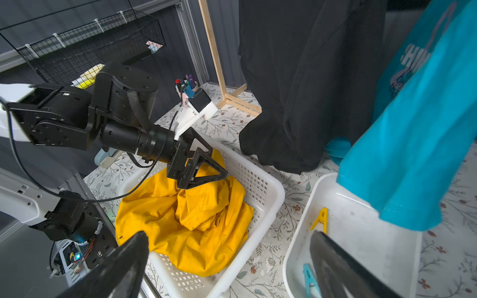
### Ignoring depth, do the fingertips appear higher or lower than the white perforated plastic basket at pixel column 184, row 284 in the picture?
Higher

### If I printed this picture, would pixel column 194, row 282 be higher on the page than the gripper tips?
No

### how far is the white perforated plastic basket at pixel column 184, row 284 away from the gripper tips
25.8cm

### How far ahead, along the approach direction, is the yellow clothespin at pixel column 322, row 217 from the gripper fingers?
20.0cm

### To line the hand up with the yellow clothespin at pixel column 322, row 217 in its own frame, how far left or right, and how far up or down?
Right: 19.7cm; down: 20.6cm

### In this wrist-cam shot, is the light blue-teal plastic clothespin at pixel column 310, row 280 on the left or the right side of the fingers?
Right

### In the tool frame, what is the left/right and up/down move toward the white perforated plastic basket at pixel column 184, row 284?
Left: 7.9cm; down: 22.9cm

